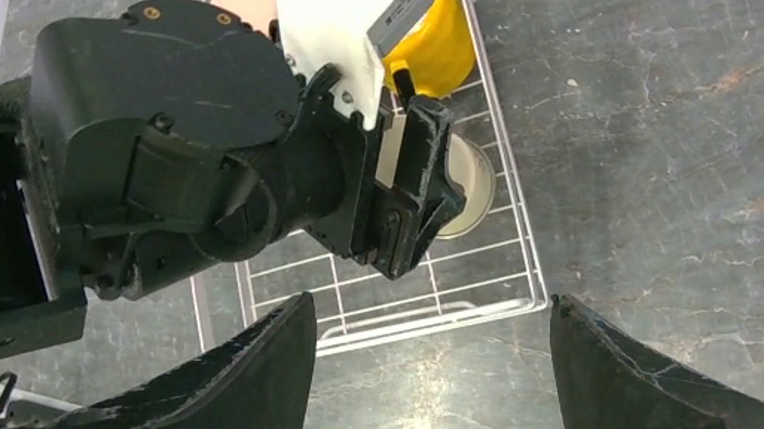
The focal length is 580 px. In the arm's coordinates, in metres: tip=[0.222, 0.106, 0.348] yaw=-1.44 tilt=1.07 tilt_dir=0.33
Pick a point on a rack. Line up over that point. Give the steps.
Rack: pixel (479, 276)
Spot straight below the gripper: (573, 328)
Offset right in the image ≈ -0.077 m
Offset up in the image ≈ 0.044 m
Image right, in the arm's axes = (cos(yaw), sin(yaw)) = (cos(-1.44), sin(-1.44)) = (0.130, -0.991)
Image up, in the arm's axes = (-sin(yaw), cos(yaw)) = (0.991, 0.130)
Move = offset right × image right + offset up × image up = -0.077 × (0.130, -0.991) + 0.044 × (0.991, 0.130) = (0.034, 0.082) m
Target = tip + move = (0.222, 0.106) + (0.034, 0.082) = (0.256, 0.188) m
Distance to move = √(0.034² + 0.082²) = 0.089 m
Lined up already (within 0.02 m)? 0.089 ≥ 0.02, so no
